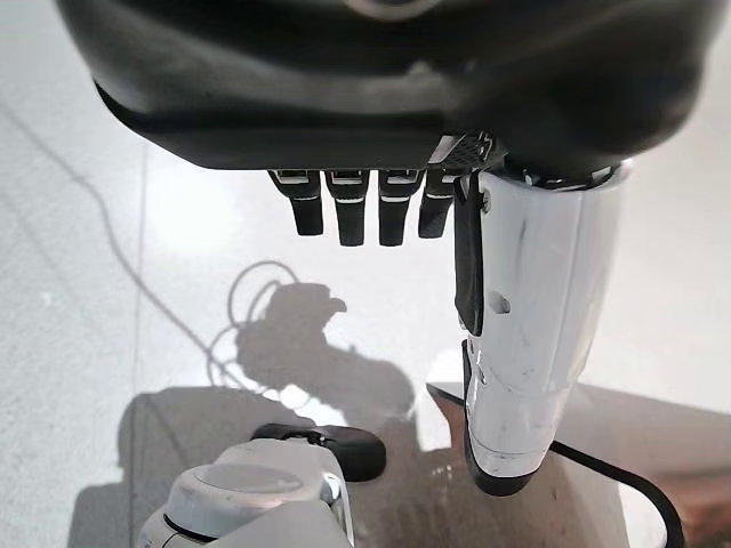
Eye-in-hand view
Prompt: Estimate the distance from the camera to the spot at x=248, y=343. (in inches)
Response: 19.4 inches

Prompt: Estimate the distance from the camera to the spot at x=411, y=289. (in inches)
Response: 22.2 inches

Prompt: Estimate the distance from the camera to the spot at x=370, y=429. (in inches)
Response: 19.6 inches

